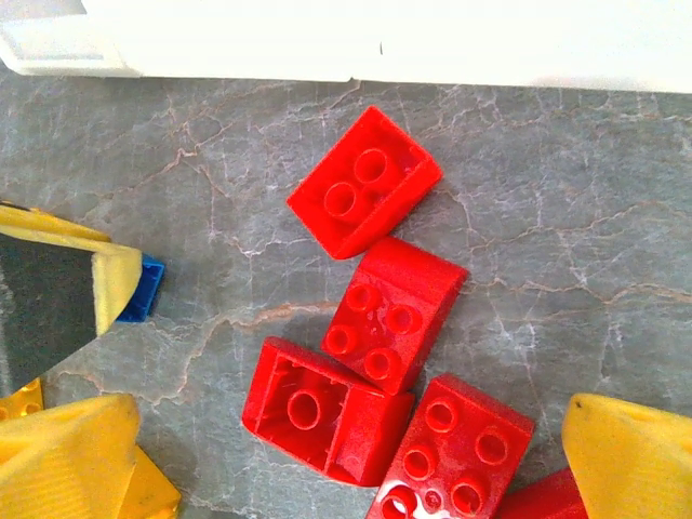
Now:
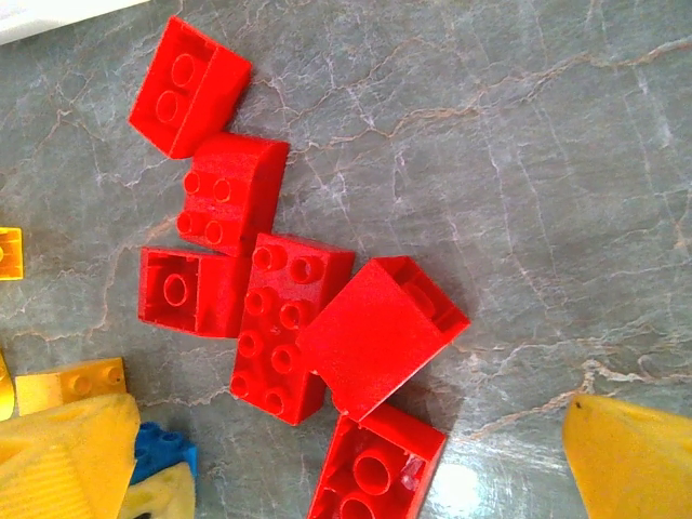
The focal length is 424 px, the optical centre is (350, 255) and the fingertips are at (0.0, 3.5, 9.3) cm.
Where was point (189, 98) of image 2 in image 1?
[376, 201]
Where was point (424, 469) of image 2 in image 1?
out of view
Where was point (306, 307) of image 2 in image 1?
[487, 493]
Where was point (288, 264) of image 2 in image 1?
[467, 429]
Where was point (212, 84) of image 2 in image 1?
[405, 191]
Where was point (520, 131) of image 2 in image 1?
out of view
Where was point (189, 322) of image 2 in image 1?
[316, 455]
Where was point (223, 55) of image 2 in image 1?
[429, 165]
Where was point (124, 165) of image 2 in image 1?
[247, 231]
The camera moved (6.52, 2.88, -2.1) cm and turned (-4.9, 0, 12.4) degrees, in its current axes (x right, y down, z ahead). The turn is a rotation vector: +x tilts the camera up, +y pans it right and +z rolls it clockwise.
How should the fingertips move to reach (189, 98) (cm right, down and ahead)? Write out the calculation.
Match in image 1: (376, 201)
Lens distortion: small
With the camera's turn undone = (376, 201) rotated by (4.9, 0, -12.4) degrees = (360, 160)
Parallax in x = 360 - 189 = 171 px
Pixels from centre = 360 - 350 = 10 px
Depth = (focal length * move right - pixels from centre * move ahead) / parallax = (424 * 6.52 - 10 * (-2.1)) / 171 = (2764.48 - (-21)) / 171 = 2785.48 / 171 = 16.3 cm
Right of the camera = (x - centre x) * depth / focal length = (189 - 350) * 16.3 / 424 = -6.2 cm
Down from the camera = (y - centre y) * depth / focal length = (98 - 255) * 16.3 / 424 = -6.0 cm
Offset = (right, down, depth) - fingertips = (-6.2, -6.0, 16.3) - (0.0, 3.5, 9.3) = (-6.2, -9.5, 7.0) cm
Between the fingers? no
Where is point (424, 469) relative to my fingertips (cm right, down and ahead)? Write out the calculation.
Match in image 1: out of view, so can't triangulate
Estimated depth ~ 12.6 cm
Right of the camera = (x - centre x) * depth / focal length = (424 - 350) * 12.6 / 424 = 2.2 cm
Down from the camera = (y - centre y) * depth / focal length = (469 - 255) * 12.6 / 424 = 6.4 cm
Offset = (right, down, depth) - fingertips = (2.2, 6.4, 12.6) - (0.0, 3.5, 9.3) = (2.2, 2.9, 3.3) cm
Between the fingers? no
